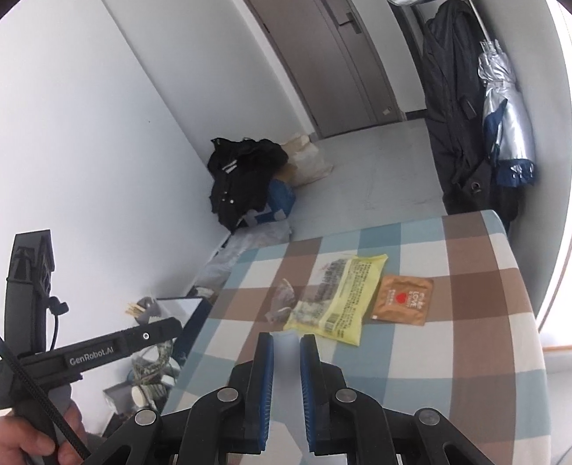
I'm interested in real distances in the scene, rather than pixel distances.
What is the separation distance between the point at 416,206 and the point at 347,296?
3.111 feet

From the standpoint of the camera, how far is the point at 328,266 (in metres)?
0.37

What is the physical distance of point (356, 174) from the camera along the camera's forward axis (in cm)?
159.1

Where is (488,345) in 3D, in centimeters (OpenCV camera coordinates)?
(19.0, 9.7, 18.3)

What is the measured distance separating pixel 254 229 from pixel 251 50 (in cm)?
171.9

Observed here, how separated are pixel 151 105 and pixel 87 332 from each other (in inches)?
42.43

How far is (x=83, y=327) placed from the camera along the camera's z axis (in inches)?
30.30

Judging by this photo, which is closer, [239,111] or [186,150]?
[186,150]

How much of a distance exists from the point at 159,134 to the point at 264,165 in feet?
1.81

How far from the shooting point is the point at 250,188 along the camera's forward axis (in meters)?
1.25

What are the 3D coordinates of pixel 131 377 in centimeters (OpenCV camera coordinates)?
(-57.7, 51.1, 77.1)

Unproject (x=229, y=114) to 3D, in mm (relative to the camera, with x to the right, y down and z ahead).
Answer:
(-368, -786, 1638)

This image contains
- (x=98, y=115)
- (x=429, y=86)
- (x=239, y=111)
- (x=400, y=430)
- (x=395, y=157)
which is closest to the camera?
(x=400, y=430)

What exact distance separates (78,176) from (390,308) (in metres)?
1.13

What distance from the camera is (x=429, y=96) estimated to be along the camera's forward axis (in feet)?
1.19

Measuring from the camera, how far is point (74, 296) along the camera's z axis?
0.77 metres

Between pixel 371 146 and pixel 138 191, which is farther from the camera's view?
pixel 371 146

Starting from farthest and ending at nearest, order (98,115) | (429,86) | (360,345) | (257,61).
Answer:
(257,61) > (98,115) > (429,86) > (360,345)

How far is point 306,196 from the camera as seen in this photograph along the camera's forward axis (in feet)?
5.32

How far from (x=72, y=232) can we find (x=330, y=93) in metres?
2.27

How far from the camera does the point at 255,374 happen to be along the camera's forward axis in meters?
0.08

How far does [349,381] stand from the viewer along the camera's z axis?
0.23 metres

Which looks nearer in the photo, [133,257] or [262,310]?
[262,310]
